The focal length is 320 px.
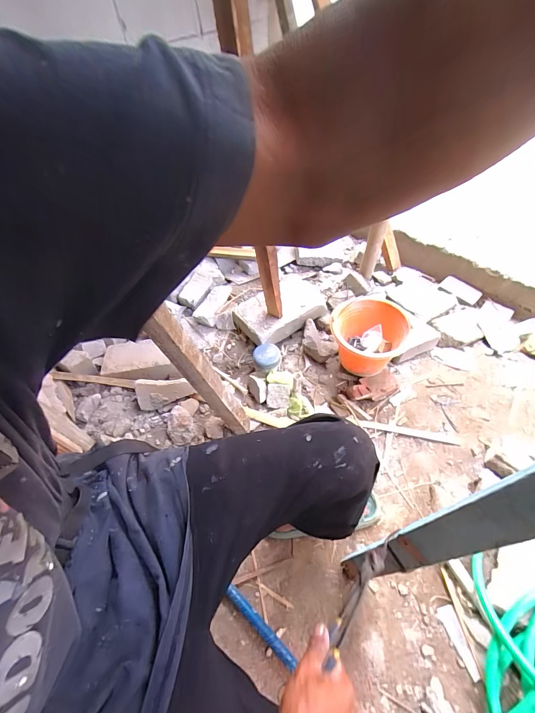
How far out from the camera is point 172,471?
1.428ft

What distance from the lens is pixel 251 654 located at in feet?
2.17

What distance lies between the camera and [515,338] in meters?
1.17

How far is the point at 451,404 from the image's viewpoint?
3.391ft

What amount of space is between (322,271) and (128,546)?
4.269ft

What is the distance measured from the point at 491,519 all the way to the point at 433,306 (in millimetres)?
1144

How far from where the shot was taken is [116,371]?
1.06m

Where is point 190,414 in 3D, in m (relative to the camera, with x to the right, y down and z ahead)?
(-0.245, 0.184, 1.007)

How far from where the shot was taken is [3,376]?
216 millimetres

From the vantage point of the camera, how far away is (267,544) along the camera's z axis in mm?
777

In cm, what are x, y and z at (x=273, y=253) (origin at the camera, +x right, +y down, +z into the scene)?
(1.7, -30.9, 95.1)

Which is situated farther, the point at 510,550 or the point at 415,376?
the point at 415,376

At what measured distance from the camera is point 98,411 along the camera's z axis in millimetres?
990

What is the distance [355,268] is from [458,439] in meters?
0.88

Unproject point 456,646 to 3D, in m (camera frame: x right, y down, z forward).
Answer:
(0.398, 0.611, 0.668)

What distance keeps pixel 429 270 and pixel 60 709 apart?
1.59 meters

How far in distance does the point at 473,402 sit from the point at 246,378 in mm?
753

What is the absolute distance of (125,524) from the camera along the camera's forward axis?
41.9cm

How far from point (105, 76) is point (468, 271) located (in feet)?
4.88

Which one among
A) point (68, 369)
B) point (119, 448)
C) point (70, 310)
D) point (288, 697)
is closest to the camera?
point (70, 310)

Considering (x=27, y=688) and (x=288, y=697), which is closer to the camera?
(x=27, y=688)

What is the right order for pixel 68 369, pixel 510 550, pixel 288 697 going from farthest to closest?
1. pixel 68 369
2. pixel 510 550
3. pixel 288 697

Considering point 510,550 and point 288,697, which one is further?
point 510,550
